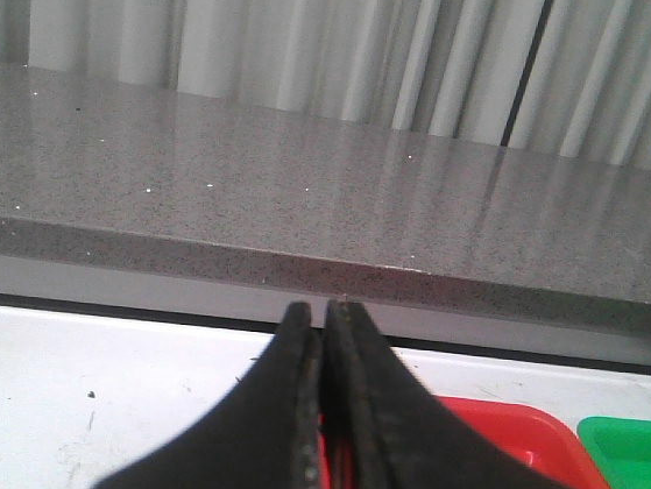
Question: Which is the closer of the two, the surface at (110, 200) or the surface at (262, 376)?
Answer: The surface at (262, 376).

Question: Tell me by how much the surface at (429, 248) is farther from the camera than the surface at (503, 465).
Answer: 0.576 m.

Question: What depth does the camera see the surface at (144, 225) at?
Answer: 0.570 m.

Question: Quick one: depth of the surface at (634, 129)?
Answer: 1.224 m.

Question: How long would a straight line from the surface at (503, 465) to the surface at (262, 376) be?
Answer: 0.038 m.

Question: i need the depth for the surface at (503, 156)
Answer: 1.146 m.

